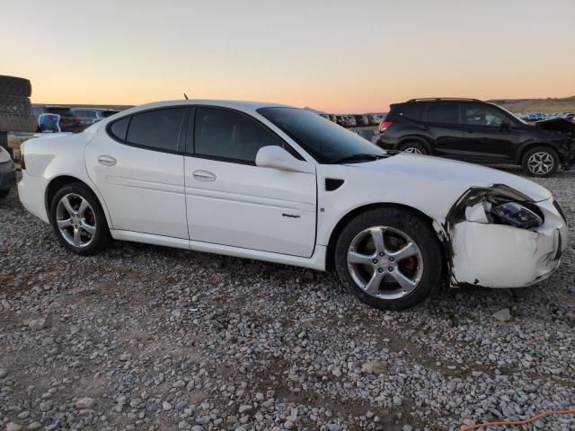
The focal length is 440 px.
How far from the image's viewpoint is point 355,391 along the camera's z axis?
2.47 metres

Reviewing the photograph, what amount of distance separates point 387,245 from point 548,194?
146cm

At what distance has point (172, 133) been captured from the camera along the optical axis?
3951 mm

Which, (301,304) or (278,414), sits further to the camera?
(301,304)

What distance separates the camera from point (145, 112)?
13.8 ft

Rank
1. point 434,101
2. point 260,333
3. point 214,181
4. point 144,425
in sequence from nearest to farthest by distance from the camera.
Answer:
point 144,425 < point 260,333 < point 214,181 < point 434,101

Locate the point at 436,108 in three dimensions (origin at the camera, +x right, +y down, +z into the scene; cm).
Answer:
(347, -251, 1034)

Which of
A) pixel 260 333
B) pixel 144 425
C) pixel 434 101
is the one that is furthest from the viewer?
pixel 434 101

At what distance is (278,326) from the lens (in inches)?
125

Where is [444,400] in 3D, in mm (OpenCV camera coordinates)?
(847, 997, 2393)

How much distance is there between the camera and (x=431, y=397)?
242cm

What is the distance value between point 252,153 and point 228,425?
2088mm

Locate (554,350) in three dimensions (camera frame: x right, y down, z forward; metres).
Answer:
(1.70, 0.86, 2.82)

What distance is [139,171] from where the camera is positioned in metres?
3.95

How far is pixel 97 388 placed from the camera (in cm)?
250

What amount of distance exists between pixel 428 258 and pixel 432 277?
0.15 metres

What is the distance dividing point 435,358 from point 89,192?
134 inches

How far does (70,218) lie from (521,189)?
4.11 m

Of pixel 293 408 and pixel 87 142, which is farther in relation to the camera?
pixel 87 142

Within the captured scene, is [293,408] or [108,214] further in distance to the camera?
[108,214]

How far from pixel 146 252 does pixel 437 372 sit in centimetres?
314

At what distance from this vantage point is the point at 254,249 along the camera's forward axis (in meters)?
3.64

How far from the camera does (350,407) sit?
235 cm
